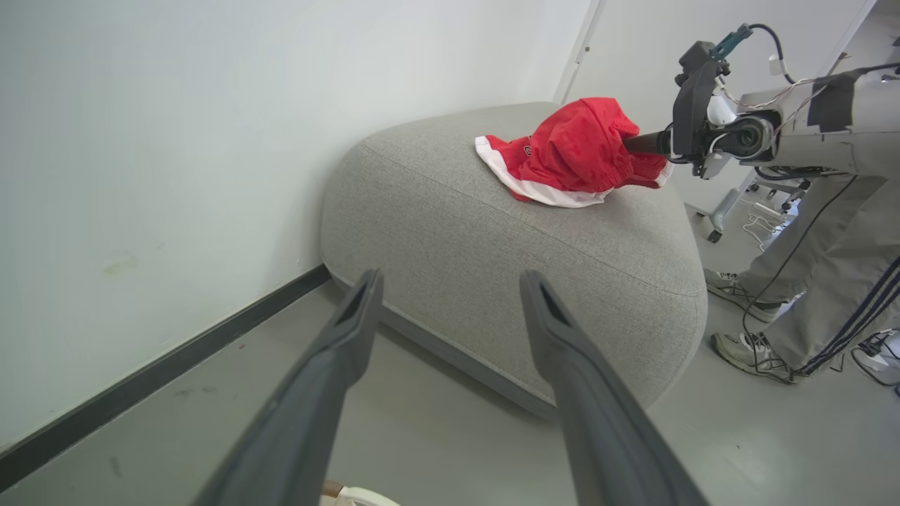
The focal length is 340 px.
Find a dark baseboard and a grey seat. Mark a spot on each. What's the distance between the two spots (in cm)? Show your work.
Dark baseboard: at (176, 365), depth ≈ 46.4 cm
Grey seat: at (505, 239), depth ≈ 43.3 cm
Offset in the image plane ≈ 49.7 cm
Depth offset = 46.4 - 43.3 = 3.1 cm
Distance = sqrt(offset in the image plane^2 + depth offset^2) = sqrt(49.7^2 + 3.1^2) = 49.8 cm
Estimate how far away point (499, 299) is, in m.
0.45
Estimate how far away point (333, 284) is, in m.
0.70
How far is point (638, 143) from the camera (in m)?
0.41
